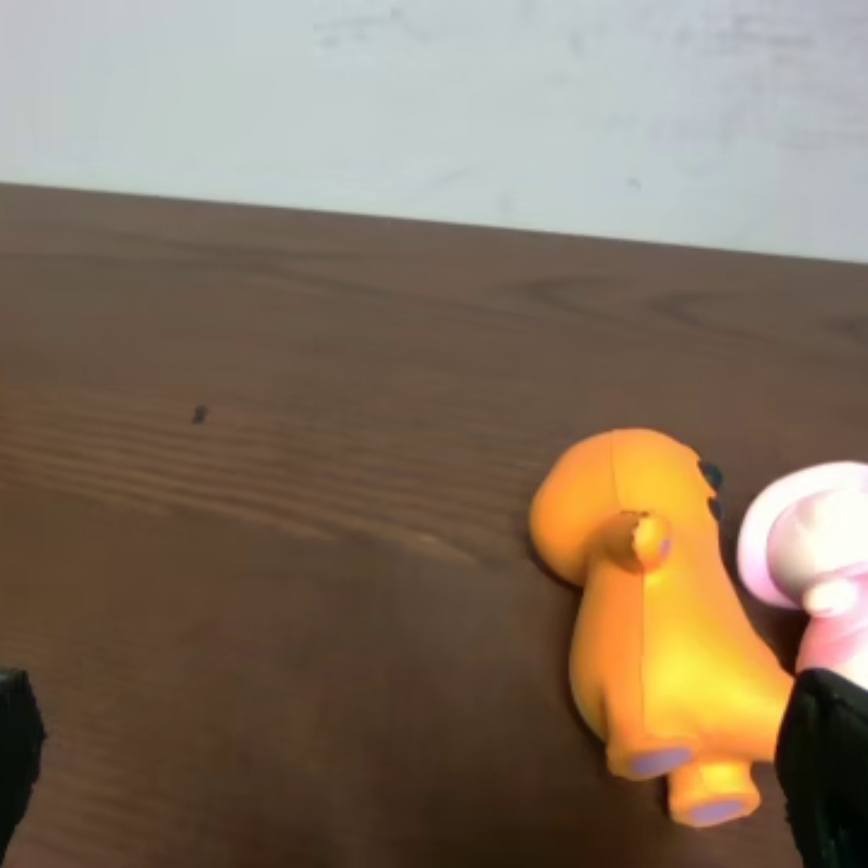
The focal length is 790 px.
From the hand's current position, the orange toy at x=683, y=685 is to the right.
The orange toy at x=683, y=685 lies ahead of the gripper tips, along the gripper axis, by 9.8cm.
